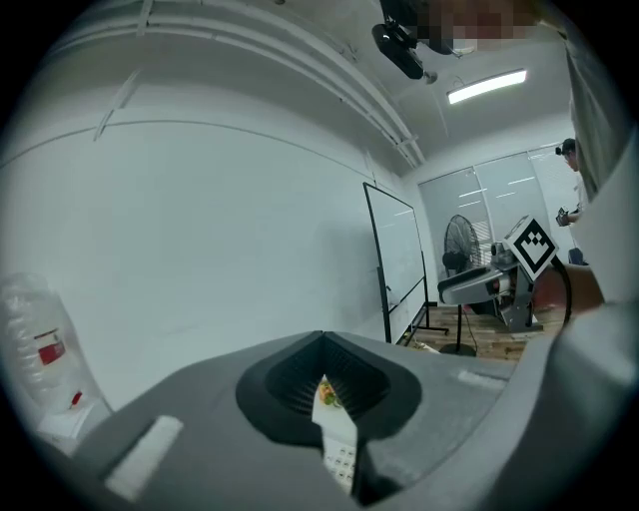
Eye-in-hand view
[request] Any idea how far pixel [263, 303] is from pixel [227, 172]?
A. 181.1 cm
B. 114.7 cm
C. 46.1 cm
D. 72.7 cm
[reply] D
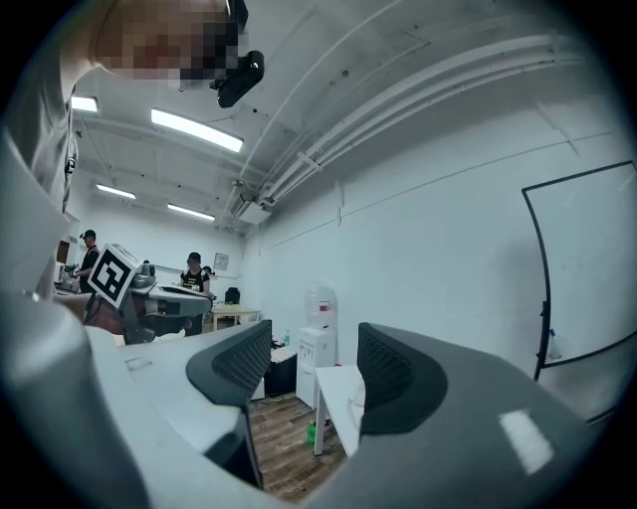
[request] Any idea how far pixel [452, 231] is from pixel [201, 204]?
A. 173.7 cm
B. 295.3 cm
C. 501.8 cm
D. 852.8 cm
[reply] C
